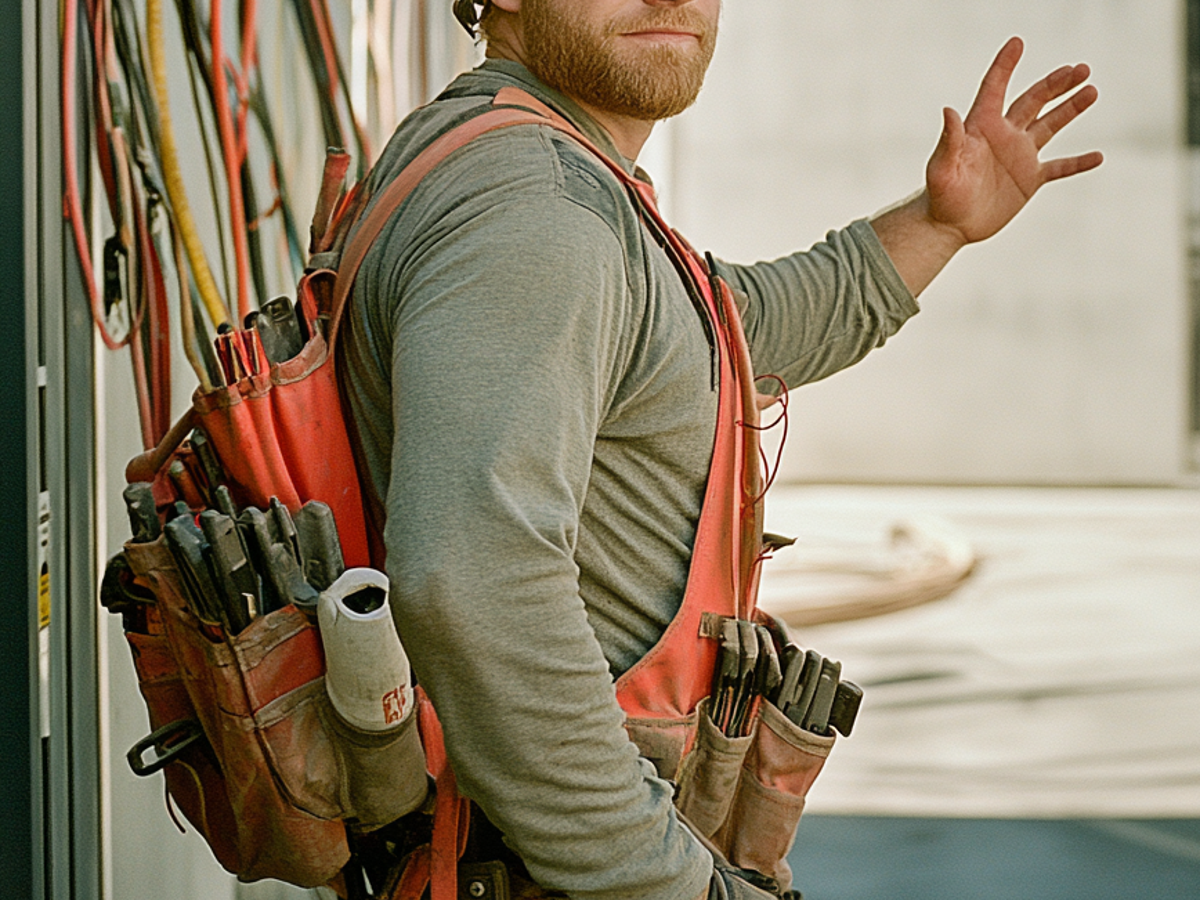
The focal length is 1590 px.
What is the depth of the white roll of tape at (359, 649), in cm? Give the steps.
Endpoints: (354, 568), (377, 731)
Physical span ≈ 13.9 cm
Span in the image = √((377 - 354)² + (731 - 568)²) = 165 px
Distance from the camera = focal length × physical span / span in the image = 1590 × 13.9 / 165 = 133.9 cm
